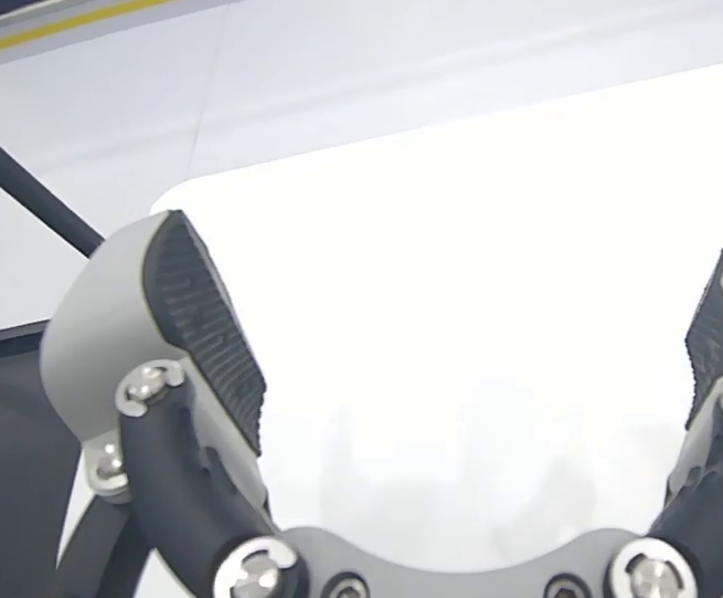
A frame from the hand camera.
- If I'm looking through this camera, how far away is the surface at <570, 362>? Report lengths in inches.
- It's about 10 inches away.
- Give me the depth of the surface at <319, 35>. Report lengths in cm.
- Depth: 164 centimeters.
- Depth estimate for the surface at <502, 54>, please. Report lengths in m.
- About 1.36 meters from the camera.
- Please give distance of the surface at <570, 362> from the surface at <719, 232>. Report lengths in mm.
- Straight line: 115 millimeters.
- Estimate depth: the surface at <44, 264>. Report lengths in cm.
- The camera is 140 centimeters from the surface at <44, 264>.
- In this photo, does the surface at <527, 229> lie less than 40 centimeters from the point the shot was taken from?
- Yes
